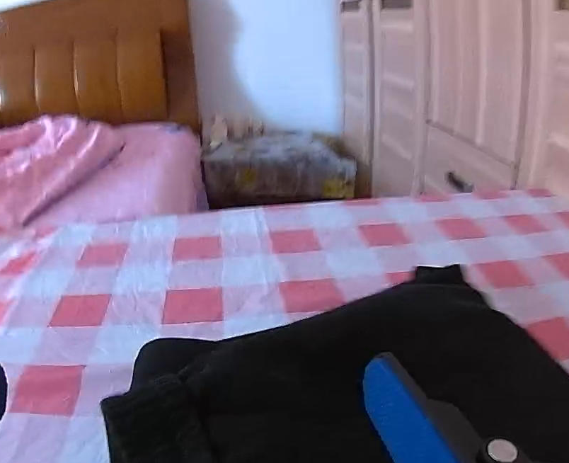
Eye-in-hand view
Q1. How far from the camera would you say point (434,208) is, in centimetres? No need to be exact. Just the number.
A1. 62

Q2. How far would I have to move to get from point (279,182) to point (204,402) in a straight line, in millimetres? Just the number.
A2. 1391

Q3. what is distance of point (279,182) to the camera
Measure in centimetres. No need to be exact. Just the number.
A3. 160

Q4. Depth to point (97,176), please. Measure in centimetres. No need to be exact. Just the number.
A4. 112

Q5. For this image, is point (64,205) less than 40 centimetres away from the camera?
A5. no

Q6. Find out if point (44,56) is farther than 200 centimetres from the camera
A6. no

